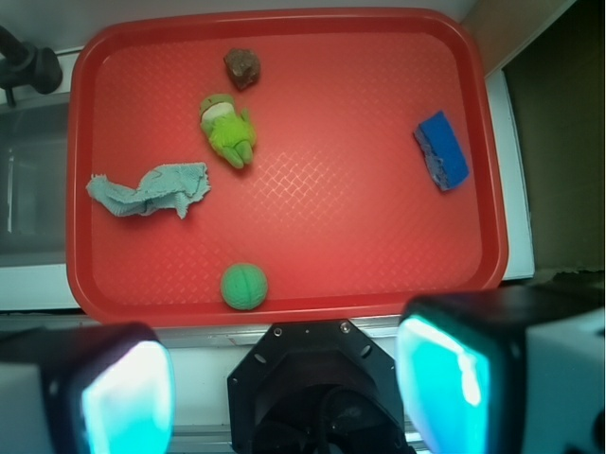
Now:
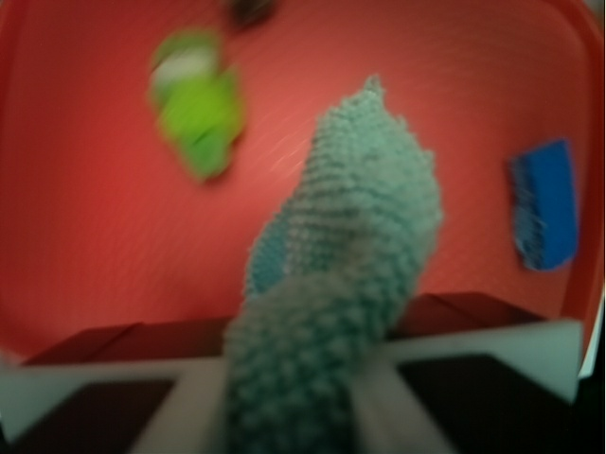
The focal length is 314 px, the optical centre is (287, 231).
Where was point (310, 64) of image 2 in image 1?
[286, 101]
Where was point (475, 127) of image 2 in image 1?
[389, 117]
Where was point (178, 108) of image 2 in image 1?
[219, 134]
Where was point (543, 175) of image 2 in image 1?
[434, 133]
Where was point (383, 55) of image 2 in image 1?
[327, 89]
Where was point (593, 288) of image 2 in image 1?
[490, 192]
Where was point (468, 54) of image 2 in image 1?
[375, 79]
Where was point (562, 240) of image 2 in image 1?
[458, 167]
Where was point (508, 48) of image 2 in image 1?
[398, 70]
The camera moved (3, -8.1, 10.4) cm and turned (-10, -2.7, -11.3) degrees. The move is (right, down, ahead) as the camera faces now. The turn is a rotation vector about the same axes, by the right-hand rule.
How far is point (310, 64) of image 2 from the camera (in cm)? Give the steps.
Same point in image 1: (286, 101)
Lens distortion: small
Without the rotation = (286, 101) rotated by (10, 2.7, 11.3) degrees = (335, 35)
Parallax in y = 35 - 64 = -29 px
Pixels from centre = 35 - 231 = -196 px
Depth = (focal length * move down - pixels from centre * move ahead) / parallax = (314 * (-8.1) - (-196) * 10.4) / (-29) = (-2543.4 - (-2038.4)) / (-29) = -505 / (-29) = 17.4 cm
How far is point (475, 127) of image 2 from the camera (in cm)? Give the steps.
Same point in image 1: (389, 117)
Lens distortion: too large to triangulate
Estimated depth: about 17.9 cm
